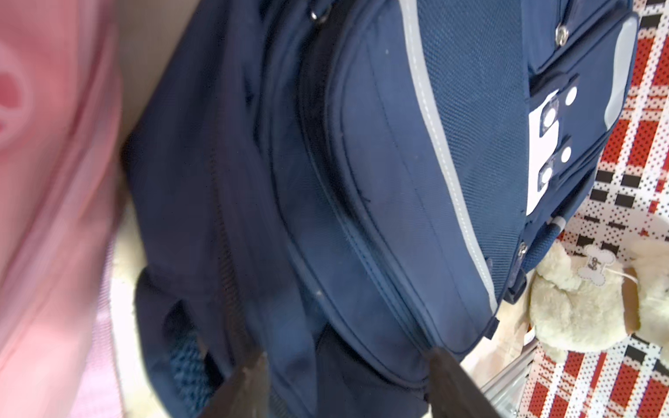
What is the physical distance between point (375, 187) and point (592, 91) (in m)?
0.296

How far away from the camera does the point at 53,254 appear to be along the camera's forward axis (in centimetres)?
8.6

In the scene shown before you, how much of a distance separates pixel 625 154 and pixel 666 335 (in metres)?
0.257

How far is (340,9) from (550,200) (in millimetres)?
301

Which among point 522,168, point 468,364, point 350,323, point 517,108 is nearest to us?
point 350,323

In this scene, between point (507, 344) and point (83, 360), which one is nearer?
point (83, 360)

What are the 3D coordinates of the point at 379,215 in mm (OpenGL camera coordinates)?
(20, -2, -131)

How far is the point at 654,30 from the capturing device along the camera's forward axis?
0.418 metres

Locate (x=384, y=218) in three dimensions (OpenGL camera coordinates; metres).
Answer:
(0.023, -0.004, -0.134)

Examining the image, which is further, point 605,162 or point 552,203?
point 605,162

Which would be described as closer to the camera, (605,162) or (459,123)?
(459,123)

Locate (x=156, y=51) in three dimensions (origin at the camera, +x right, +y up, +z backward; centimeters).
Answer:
(-6.6, 5.5, -10.9)

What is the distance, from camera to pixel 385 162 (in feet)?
0.406

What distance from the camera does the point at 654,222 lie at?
17.11 inches

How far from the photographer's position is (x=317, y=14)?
98mm

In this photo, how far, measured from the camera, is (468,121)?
0.158m

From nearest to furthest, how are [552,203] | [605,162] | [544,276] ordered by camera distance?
1. [552,203]
2. [544,276]
3. [605,162]

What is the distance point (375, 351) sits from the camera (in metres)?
0.166

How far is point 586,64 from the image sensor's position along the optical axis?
0.802 feet

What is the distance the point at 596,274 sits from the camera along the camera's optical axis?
40.5 cm

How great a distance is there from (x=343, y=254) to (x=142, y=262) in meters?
0.086

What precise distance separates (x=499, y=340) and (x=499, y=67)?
399 mm

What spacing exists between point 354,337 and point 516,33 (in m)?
0.185
